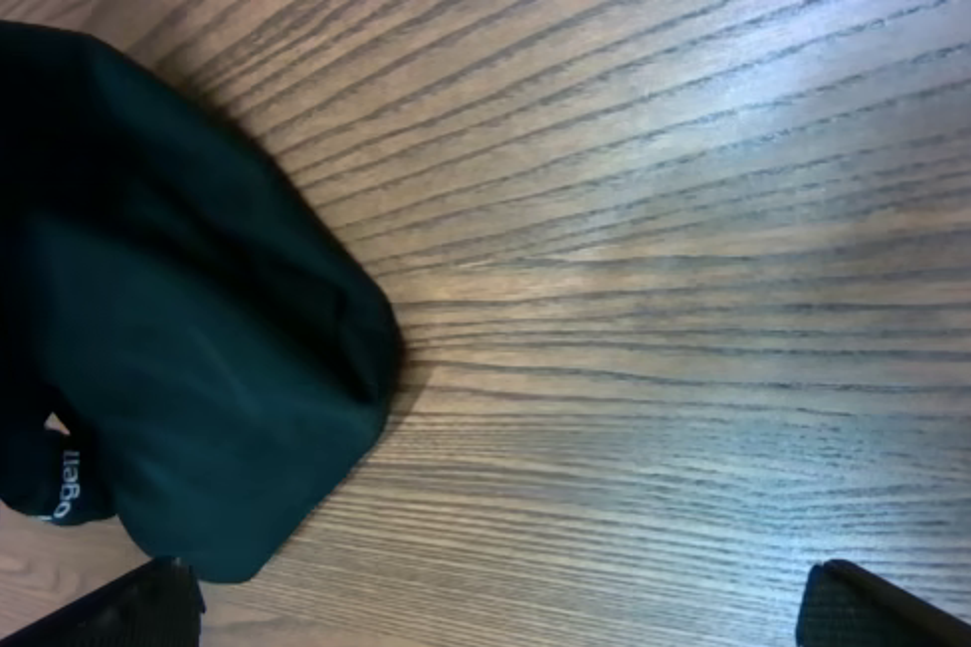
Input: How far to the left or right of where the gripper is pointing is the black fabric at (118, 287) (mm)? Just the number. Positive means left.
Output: +141
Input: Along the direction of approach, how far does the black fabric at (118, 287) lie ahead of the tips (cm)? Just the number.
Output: 15.1
